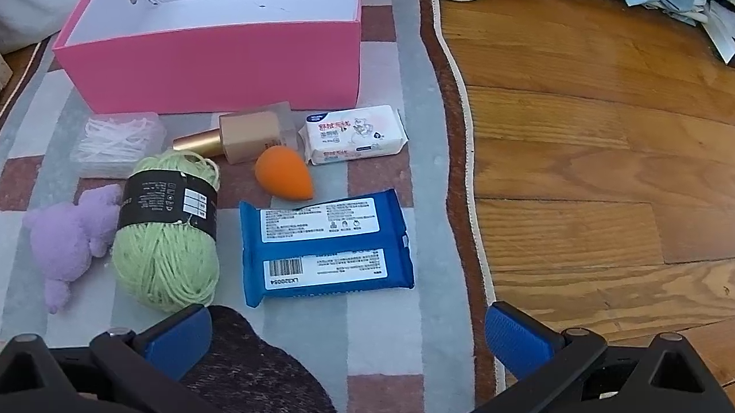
For grasp planning: is the width of the orange sponge seen at <280, 168> less than 6.5 centimetres? Yes.
is the green yarn ball seen at <165, 264> down or up from the orange sponge seen at <280, 168> in the photo? one word answer Down.
hey, in this photo is the orange sponge seen at <280, 168> on the left or right side of the green yarn ball seen at <165, 264>? Right.
Which is it in the photo: is the orange sponge seen at <280, 168> to the left or to the right of the lilac soft toy seen at <69, 236>? Right.
For the lilac soft toy seen at <69, 236> to reach the orange sponge seen at <280, 168>, which vertical direction in the image does it need to move? Up.
